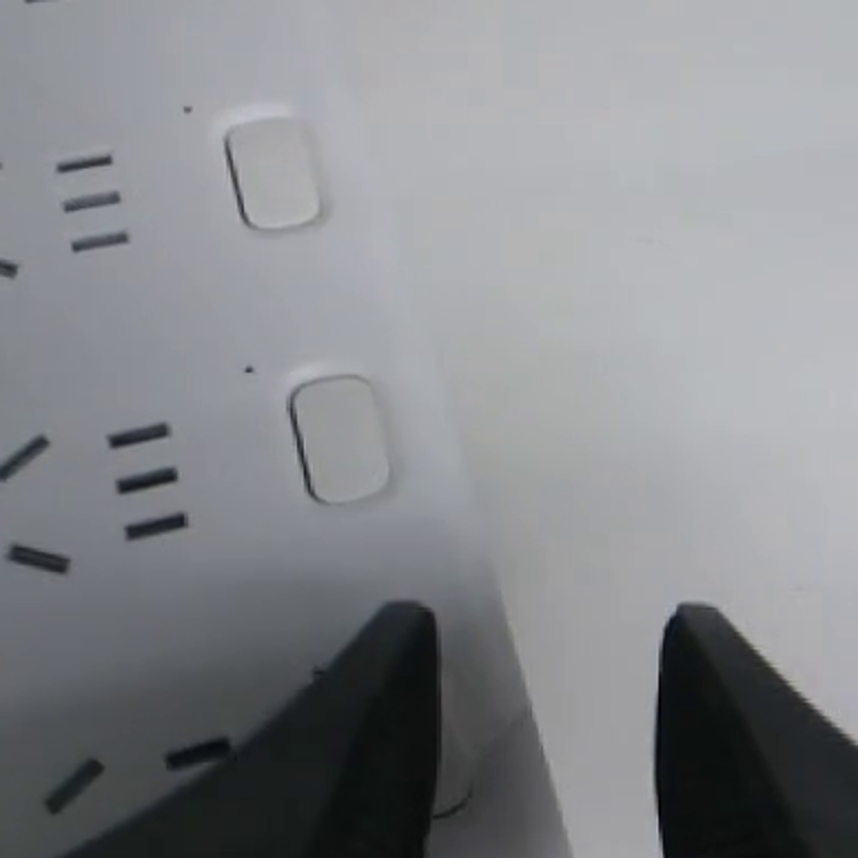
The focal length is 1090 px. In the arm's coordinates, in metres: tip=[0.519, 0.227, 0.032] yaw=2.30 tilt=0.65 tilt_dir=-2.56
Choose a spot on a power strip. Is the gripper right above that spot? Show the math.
Power strip: at (171, 440)
Where the gripper would land: (539, 746)
Error right in the image ≈ -0.047 m
Error up in the image ≈ 0.036 m
Image right, in the arm's axes = (cos(yaw), sin(yaw)) = (cos(2.30), sin(2.30)) = (-0.666, 0.746)
Image up, in the arm's axes = (-sin(yaw), cos(yaw)) = (-0.746, -0.666)
Move = error right × image right + error up × image up = -0.047 × (-0.666, 0.746) + 0.036 × (-0.746, -0.666) = (0.004, -0.059) m
Target = tip + move = (0.519, 0.227) + (0.004, -0.059) = (0.523, 0.168) m
Distance to move = √(0.004² + (-0.059)²) = 0.059 m
Lined up (within 0.02 m)? 0.059 ≥ 0.02, so no
